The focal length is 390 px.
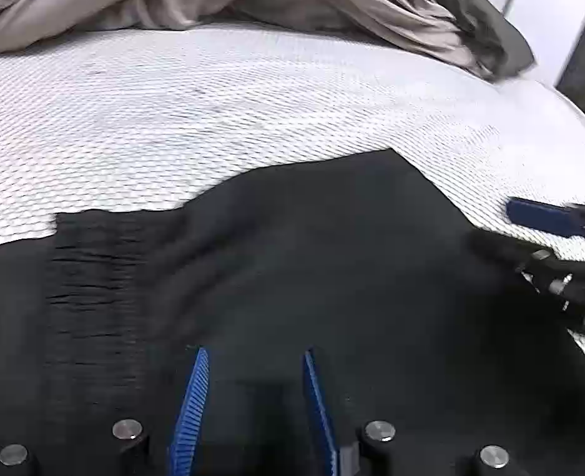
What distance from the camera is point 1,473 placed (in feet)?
0.165

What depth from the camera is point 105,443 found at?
68 mm

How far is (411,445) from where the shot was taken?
0.074 metres

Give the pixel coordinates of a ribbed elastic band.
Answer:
(96, 277)

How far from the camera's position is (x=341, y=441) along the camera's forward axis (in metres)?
0.078

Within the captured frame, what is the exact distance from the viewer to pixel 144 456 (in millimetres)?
69

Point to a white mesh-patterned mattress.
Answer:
(77, 114)

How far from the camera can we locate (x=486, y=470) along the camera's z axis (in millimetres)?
63
